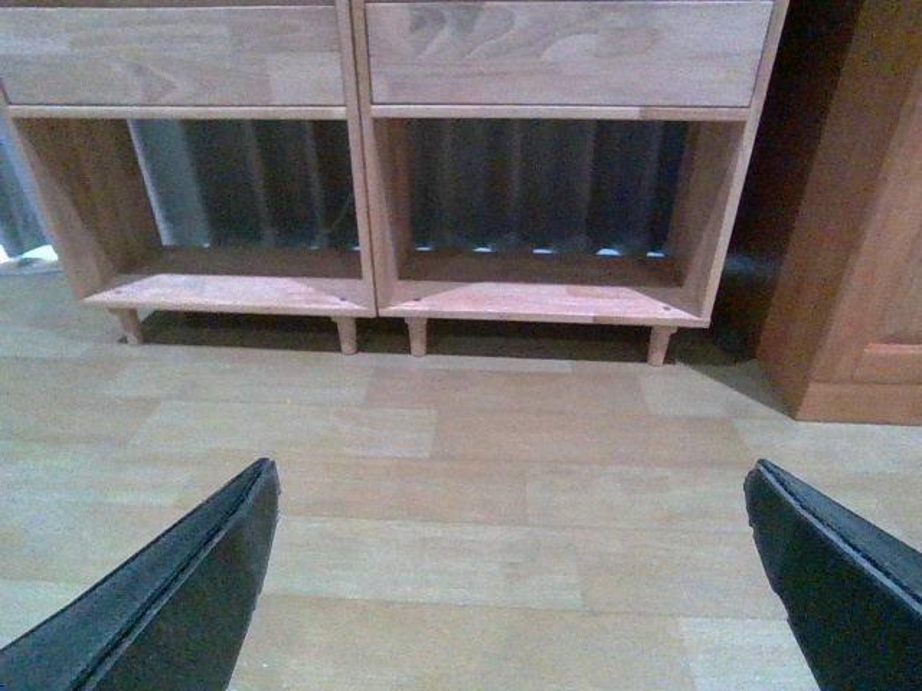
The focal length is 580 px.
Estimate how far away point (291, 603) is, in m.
0.683
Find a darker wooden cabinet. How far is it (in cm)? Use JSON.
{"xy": [850, 218], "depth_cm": 80.0}
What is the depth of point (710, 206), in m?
0.962
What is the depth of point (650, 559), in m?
0.738
